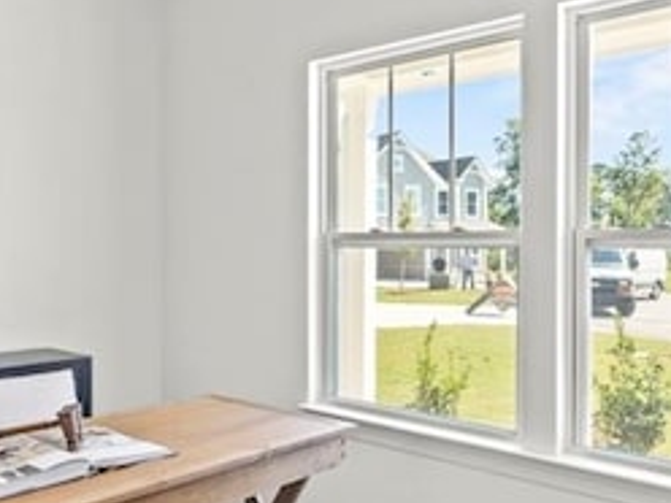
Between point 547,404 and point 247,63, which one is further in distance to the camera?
point 247,63

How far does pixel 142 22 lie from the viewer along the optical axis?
3.87 m

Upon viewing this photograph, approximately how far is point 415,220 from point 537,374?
2.70ft

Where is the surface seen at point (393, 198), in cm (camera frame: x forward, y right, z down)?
(337, 21, -23)

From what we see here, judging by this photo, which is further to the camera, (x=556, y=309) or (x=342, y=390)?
(x=342, y=390)

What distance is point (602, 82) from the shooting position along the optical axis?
110 inches

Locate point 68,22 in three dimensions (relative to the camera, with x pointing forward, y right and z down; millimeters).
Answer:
(3499, -1326, -1133)

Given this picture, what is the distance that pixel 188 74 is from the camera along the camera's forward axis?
12.7 ft

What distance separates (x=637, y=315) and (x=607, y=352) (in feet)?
0.52

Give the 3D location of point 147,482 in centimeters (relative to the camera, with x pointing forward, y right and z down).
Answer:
(168, -45, 55)

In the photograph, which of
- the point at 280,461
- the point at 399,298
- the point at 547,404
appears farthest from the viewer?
the point at 399,298

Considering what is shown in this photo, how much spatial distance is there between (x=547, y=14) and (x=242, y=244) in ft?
5.39

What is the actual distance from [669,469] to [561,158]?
1.06 metres

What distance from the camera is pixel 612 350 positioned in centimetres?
278

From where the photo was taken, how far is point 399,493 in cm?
307

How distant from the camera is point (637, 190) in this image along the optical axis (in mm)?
2734

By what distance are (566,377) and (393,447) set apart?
28.7 inches

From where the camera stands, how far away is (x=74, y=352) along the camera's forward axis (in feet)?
11.3

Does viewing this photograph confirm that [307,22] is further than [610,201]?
Yes

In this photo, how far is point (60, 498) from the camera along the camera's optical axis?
4.99ft

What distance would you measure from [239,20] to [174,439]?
231cm

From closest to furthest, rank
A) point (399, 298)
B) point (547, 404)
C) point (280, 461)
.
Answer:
point (280, 461) → point (547, 404) → point (399, 298)

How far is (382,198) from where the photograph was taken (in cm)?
341
